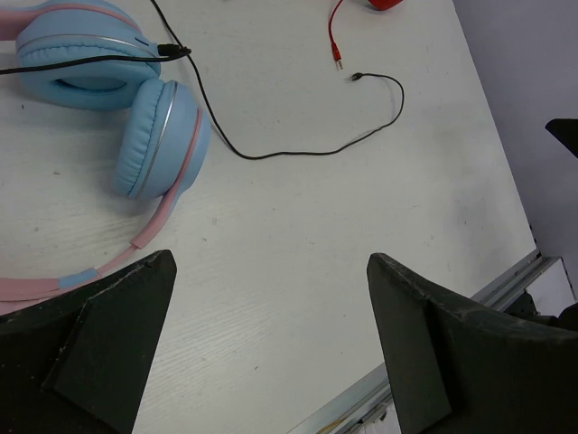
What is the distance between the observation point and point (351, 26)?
498mm

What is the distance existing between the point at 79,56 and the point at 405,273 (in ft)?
0.749

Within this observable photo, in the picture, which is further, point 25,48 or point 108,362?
point 25,48

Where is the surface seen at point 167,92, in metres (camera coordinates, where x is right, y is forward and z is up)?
(-0.076, 0.234, 0.085)

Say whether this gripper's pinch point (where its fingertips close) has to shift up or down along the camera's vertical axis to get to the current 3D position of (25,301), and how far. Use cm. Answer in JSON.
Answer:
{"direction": "down", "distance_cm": 3.4}

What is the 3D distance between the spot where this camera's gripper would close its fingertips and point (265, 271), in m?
0.193

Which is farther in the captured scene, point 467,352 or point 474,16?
point 474,16

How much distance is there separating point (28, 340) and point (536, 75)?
0.884m

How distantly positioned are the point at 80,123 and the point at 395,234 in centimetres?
36.7

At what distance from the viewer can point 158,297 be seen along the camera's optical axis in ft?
0.437

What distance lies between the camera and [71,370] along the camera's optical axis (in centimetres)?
7.9

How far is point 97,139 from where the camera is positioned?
0.914 ft

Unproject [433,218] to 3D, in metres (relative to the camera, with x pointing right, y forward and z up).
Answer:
(0.219, 0.513, 0.003)

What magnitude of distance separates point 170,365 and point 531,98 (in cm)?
81.1

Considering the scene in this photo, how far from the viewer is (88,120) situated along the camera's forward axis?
0.278m

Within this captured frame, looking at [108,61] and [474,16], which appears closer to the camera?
[108,61]

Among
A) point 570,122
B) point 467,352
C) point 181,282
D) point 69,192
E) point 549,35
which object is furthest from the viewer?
point 549,35

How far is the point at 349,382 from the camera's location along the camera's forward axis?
369 millimetres

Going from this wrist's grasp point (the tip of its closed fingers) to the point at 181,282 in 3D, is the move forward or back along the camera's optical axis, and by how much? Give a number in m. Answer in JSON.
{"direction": "forward", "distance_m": 0.144}

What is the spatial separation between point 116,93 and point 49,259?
0.428 ft

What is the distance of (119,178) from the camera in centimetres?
24.0

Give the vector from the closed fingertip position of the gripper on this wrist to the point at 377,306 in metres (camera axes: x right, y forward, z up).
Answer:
(0.042, -0.013, -0.016)

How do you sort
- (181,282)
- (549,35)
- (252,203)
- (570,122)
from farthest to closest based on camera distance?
1. (549,35)
2. (570,122)
3. (252,203)
4. (181,282)

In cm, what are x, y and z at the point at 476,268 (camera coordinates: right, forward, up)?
(30.5, 55.4, -7.5)

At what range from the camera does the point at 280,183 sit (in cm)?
37.1

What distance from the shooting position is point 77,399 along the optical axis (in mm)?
81

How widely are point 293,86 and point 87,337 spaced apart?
37.8cm
